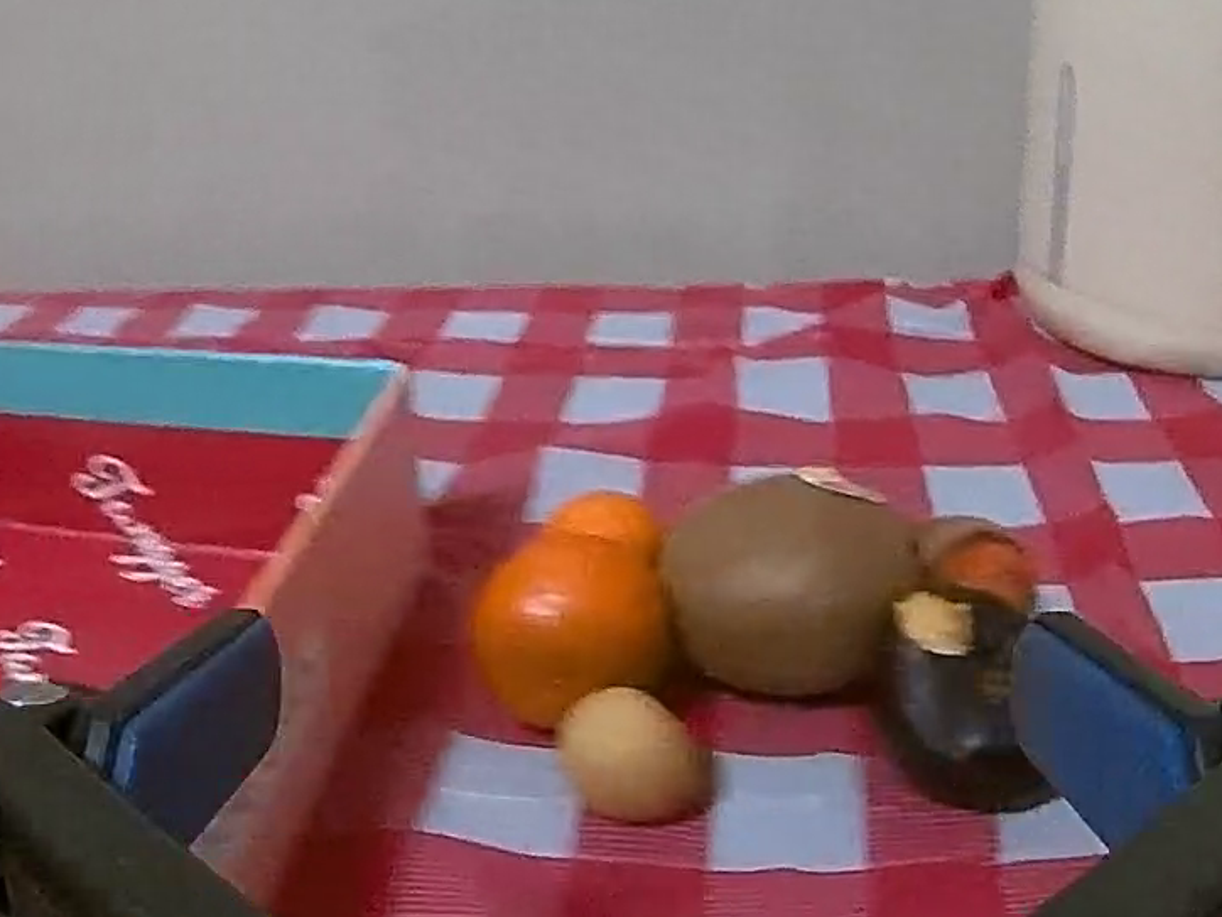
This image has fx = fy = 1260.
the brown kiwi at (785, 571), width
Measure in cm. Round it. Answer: 5cm or so.
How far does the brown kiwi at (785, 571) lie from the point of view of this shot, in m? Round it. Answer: It's roughly 0.26m from the lens.
